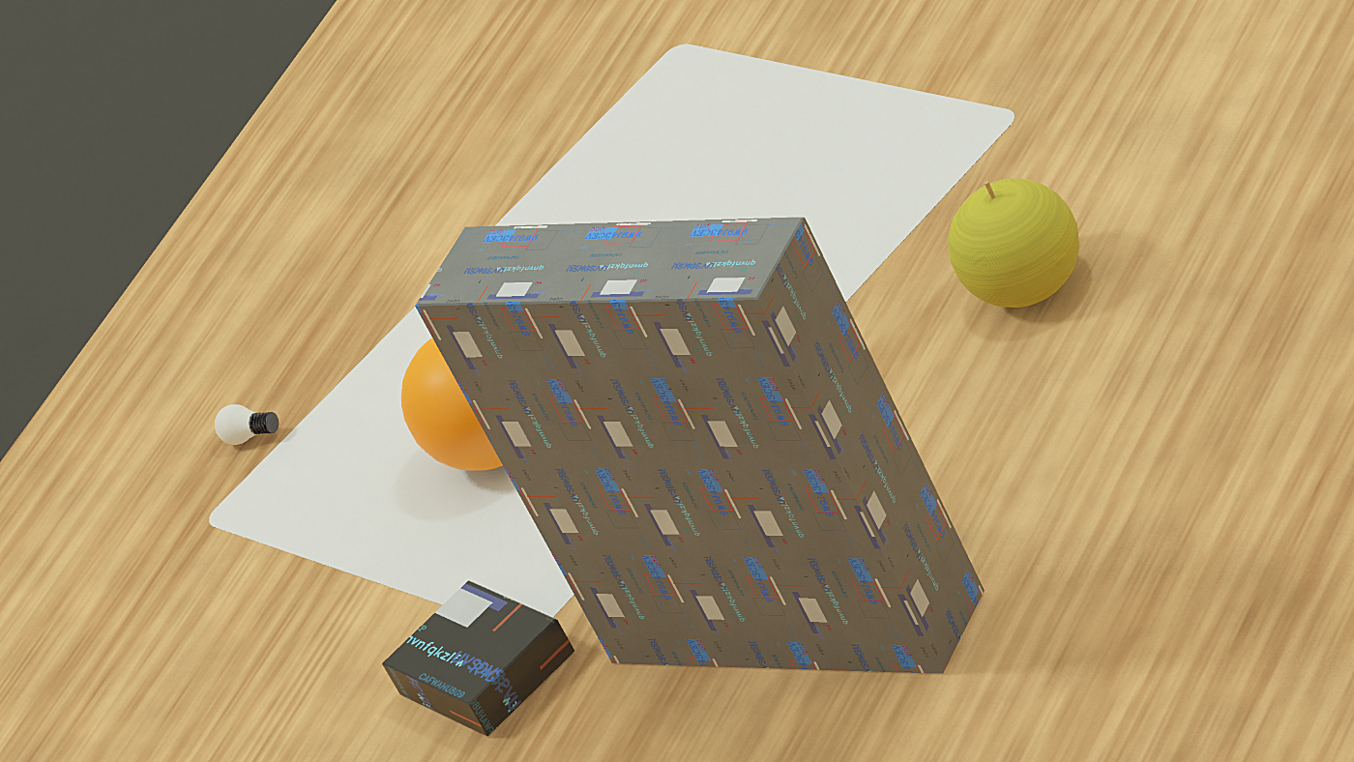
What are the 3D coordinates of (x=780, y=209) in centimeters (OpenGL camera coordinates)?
(5.6, 9.3, -256.0)

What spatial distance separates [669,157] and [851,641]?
485 mm

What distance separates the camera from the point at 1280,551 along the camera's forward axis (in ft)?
7.199

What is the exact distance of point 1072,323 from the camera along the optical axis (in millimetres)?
2385

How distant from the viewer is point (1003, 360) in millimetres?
2384

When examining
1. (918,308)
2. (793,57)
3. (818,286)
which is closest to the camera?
(818,286)

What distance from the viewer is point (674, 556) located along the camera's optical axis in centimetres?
224.1

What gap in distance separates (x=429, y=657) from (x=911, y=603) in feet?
0.902

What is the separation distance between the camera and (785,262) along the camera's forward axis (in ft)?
6.907

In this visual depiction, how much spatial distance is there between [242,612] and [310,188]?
37.2cm

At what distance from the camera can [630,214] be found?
2613 mm

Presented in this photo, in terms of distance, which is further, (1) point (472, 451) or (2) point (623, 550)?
(1) point (472, 451)

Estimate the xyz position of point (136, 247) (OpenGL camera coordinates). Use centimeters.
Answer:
(-49.4, 12.2, -433.9)

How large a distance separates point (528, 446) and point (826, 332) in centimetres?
17.3

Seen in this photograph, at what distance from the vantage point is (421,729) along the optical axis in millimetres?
2342

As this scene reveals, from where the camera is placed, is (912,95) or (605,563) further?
(912,95)

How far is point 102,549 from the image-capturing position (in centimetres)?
256.7
